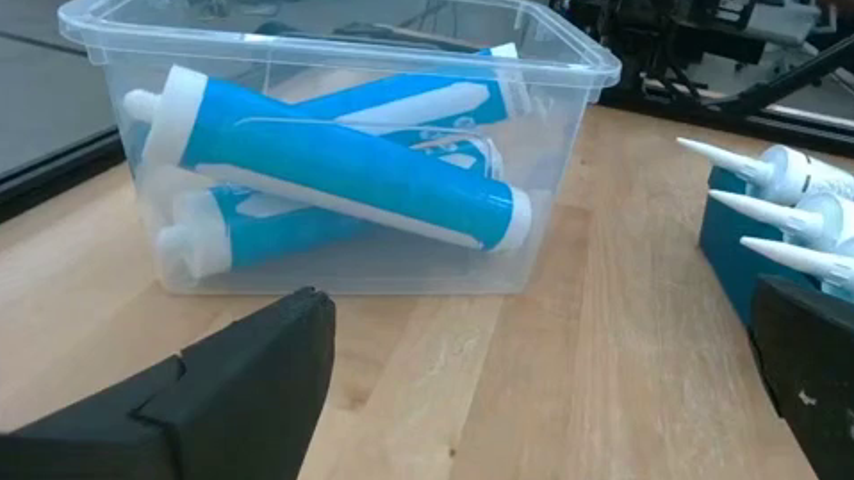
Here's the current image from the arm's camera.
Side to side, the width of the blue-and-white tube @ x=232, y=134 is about 4.2 cm.
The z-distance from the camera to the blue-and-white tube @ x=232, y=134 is 26.0 cm.
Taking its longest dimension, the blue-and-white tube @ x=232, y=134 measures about 20.2 cm.
